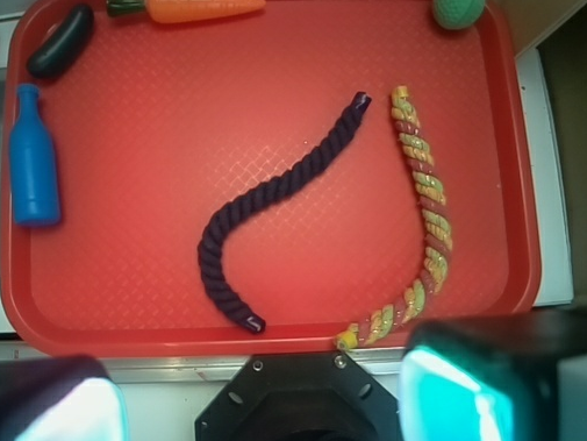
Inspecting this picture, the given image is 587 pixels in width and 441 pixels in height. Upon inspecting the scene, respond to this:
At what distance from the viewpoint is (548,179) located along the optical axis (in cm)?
32.3

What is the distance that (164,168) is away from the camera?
29.7 centimetres

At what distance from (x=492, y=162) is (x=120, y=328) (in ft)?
1.060

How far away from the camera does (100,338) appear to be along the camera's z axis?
268mm

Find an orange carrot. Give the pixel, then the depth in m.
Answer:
[198, 5], 0.305 m

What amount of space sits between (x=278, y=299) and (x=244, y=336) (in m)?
0.038

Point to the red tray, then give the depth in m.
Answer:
(145,296), 0.281 m

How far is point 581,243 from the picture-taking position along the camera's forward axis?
31.2 centimetres

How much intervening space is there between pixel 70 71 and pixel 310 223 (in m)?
0.234

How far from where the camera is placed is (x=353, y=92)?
31.8 cm

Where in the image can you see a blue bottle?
(33, 173)

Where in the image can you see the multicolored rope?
(423,210)

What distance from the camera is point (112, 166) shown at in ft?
0.963

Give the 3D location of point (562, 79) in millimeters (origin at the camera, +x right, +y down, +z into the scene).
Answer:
(228, -120, 325)

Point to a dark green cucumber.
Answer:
[62, 40]

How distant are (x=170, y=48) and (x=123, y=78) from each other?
0.149 ft

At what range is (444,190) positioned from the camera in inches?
12.31

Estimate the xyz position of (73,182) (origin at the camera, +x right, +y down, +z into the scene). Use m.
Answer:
(-0.173, -0.031, 0.289)

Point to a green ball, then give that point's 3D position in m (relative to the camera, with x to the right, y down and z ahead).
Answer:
[458, 2], at (0.133, -0.174, 0.310)

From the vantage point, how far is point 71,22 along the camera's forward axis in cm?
29.2
